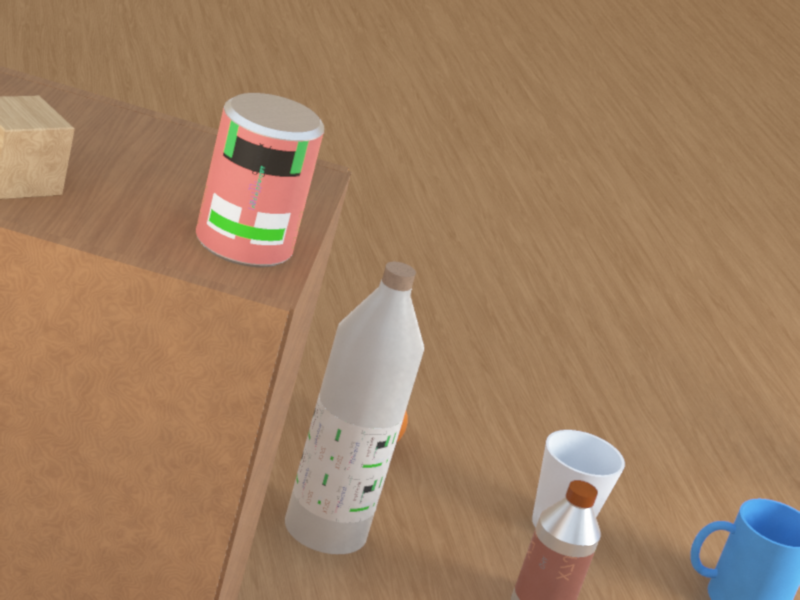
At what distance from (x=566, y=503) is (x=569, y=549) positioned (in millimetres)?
45

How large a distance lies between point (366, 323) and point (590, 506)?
0.947 ft

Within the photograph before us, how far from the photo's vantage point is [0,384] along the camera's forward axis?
4.322 ft

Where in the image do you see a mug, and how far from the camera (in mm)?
[754, 554], 1873 mm

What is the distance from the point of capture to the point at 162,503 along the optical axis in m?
1.34

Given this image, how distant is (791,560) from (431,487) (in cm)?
39.7

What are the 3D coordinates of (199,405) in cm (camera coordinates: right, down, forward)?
(-14.7, 7.7, 130.3)

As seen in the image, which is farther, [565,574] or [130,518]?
[565,574]

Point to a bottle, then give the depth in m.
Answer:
(357, 418), 1.748 m

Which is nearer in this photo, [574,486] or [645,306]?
[574,486]

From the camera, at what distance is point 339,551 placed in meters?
1.82

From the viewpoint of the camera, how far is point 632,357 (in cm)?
239.4

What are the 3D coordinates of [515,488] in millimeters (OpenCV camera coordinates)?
(131, 214, 2025)

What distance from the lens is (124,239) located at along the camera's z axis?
129.5 cm

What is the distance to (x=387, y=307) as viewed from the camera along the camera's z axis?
67.68 inches

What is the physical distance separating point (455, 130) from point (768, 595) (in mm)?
1271

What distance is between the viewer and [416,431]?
6.823 feet

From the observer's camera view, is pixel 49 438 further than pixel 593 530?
No

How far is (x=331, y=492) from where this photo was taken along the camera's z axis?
5.868 feet
